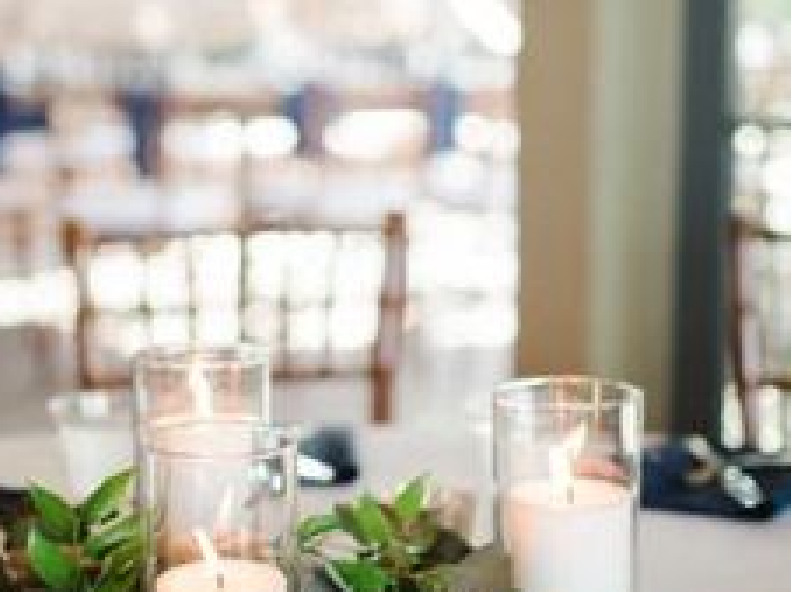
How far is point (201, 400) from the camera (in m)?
1.726
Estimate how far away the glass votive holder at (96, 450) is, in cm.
202.5
